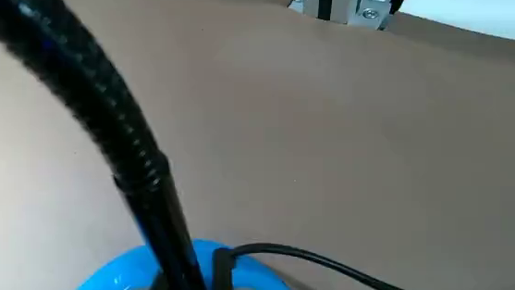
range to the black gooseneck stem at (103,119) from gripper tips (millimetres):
117
